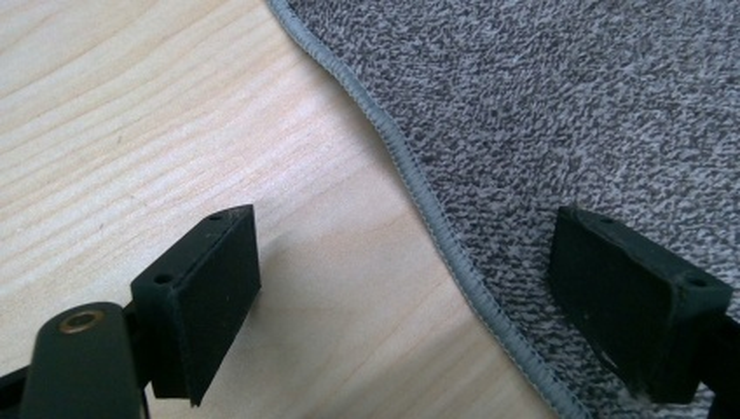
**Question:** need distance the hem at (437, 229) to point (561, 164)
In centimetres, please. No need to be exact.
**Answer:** 4 centimetres

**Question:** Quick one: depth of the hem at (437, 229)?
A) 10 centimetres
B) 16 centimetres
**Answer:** A)

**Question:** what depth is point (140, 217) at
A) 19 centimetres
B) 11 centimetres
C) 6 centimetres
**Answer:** B)

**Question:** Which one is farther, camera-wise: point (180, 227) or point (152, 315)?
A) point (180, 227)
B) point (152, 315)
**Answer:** A)

